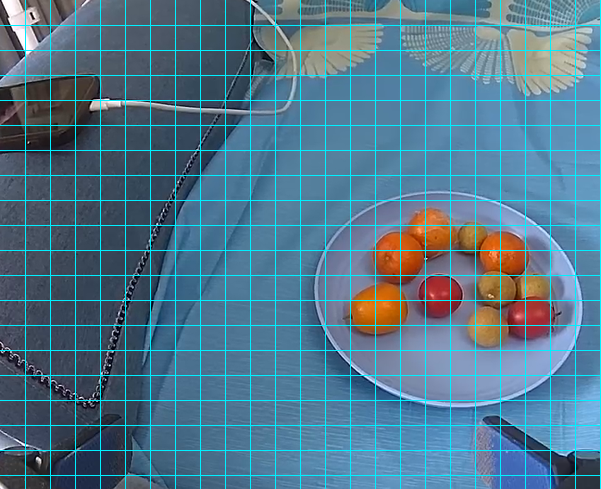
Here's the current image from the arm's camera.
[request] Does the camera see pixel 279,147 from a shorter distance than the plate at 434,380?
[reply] no
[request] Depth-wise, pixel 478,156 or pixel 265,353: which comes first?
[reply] pixel 265,353
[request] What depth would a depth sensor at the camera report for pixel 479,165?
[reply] 19.2 inches
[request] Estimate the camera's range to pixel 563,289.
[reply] 14.3 inches
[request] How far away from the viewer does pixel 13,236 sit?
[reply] 11.6 inches
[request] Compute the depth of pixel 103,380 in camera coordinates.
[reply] 12.7 inches
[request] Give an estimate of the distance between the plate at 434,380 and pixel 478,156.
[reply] 10.0 inches
